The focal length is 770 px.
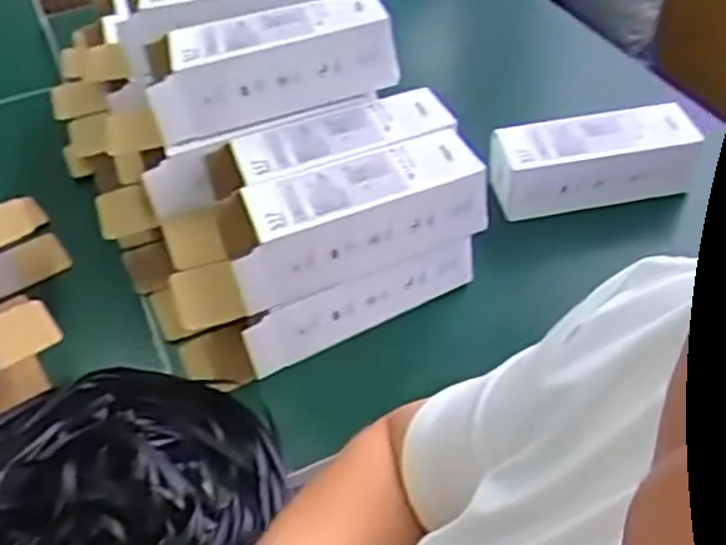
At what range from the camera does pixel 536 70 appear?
50.42 inches

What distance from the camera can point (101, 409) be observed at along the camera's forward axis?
1.691ft

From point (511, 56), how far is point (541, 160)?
625 millimetres

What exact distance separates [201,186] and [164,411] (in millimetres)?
183

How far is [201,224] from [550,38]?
2.746ft

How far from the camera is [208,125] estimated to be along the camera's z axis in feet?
2.045

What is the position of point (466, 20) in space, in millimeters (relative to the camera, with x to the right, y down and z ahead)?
(156, -379, 1155)

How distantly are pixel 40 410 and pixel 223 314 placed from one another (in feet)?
0.478

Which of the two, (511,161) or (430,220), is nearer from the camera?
(430,220)

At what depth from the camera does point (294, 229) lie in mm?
548

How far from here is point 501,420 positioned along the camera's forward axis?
323mm

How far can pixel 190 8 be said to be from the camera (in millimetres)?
671

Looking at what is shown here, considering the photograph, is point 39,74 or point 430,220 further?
point 39,74

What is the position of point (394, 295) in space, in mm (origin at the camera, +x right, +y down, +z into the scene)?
(25, 19, 624)

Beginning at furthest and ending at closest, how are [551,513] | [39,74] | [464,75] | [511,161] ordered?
1. [464,75]
2. [39,74]
3. [511,161]
4. [551,513]

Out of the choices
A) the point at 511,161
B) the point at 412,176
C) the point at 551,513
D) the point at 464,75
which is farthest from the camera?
the point at 464,75

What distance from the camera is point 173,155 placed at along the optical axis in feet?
2.033

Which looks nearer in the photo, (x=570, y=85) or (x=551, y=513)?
(x=551, y=513)

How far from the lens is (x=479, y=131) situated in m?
1.319

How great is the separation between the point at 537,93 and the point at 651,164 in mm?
660

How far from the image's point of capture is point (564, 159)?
2.220ft

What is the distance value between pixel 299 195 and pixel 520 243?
237 mm

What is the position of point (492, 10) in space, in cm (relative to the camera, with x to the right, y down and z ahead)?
(19.8, -39.9, 116.8)
